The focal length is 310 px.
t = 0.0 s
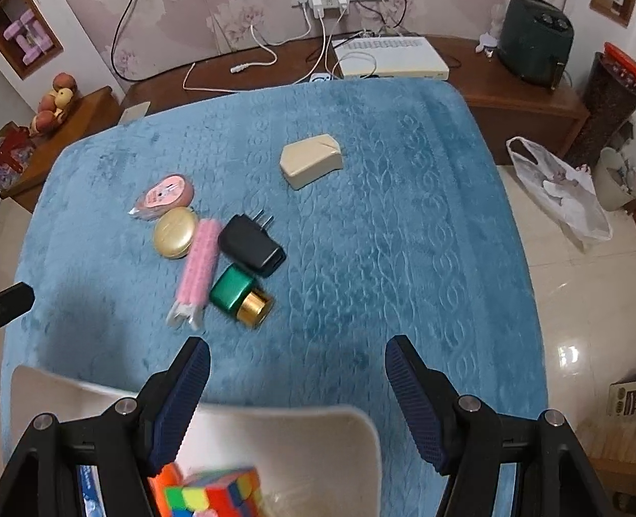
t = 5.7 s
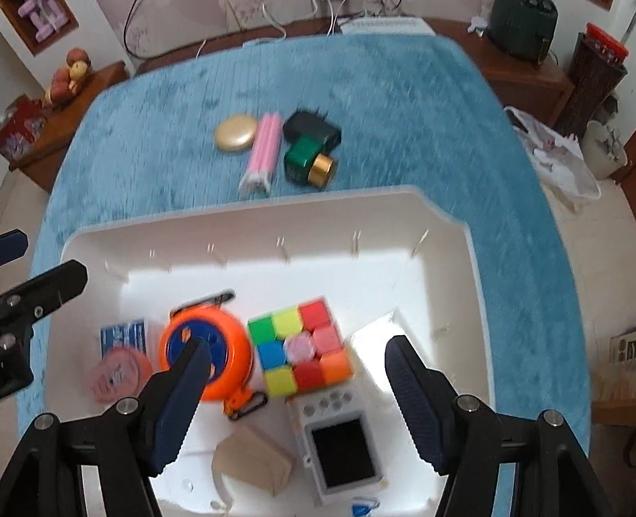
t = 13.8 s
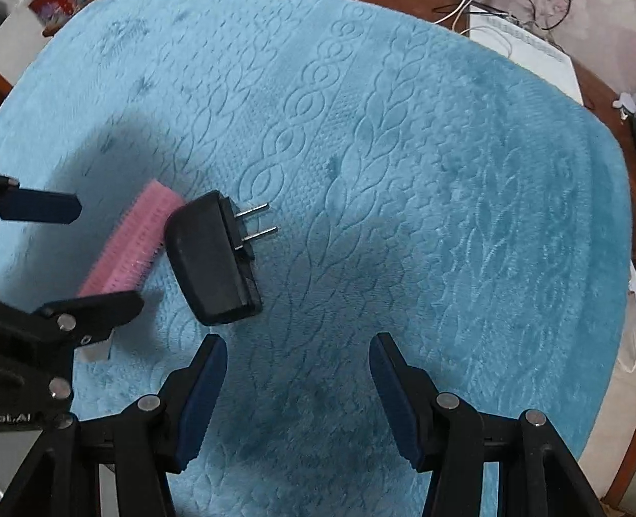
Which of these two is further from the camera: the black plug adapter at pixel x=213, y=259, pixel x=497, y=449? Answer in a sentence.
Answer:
From the camera's viewpoint, the farther of the black plug adapter at pixel x=213, y=259 and pixel x=497, y=449 is the black plug adapter at pixel x=213, y=259.
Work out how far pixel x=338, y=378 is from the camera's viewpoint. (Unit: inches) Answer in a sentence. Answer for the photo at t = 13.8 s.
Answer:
The estimated depth of pixel x=338, y=378 from the camera is 5.4 in.
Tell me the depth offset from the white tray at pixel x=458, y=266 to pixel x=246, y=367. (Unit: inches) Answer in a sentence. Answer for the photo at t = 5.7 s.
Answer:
From the camera, pixel x=246, y=367 is more distant than the white tray at pixel x=458, y=266 by 1.1 in.
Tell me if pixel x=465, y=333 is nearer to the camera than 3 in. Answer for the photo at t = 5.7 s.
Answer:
no
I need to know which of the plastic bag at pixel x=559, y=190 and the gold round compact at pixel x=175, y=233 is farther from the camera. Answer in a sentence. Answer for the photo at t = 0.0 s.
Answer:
Looking at the plastic bag at pixel x=559, y=190 and the gold round compact at pixel x=175, y=233, the one further back is the plastic bag.
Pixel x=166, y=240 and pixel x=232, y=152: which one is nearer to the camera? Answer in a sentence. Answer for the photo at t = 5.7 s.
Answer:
Comparing how far pixel x=166, y=240 and pixel x=232, y=152 are from the camera, the nearer is pixel x=166, y=240.
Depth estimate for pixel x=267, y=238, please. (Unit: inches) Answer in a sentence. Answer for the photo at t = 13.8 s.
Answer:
Pixel x=267, y=238 sits 6.0 in from the camera.
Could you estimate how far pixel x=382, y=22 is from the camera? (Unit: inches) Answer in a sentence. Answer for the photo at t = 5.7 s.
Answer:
Pixel x=382, y=22 has a depth from the camera of 33.4 in.
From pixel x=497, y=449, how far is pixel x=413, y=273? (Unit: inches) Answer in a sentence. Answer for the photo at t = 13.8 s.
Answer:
Going straight from pixel x=497, y=449 to pixel x=413, y=273 covers 3.7 in.
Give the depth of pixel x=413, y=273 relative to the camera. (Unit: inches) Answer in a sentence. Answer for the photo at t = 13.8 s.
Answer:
In camera coordinates, pixel x=413, y=273 has a depth of 5.8 in.
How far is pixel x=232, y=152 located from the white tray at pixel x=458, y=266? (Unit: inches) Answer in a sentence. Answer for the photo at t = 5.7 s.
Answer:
Going straight from pixel x=232, y=152 to the white tray at pixel x=458, y=266 covers 10.3 in.
